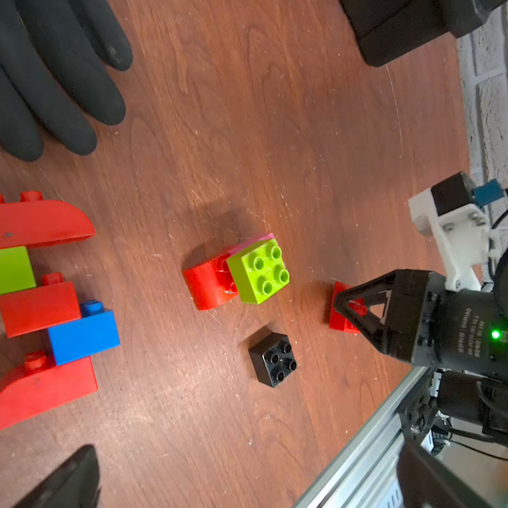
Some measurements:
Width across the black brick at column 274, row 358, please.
About 0.04 m
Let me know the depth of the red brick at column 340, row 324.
About 0.33 m
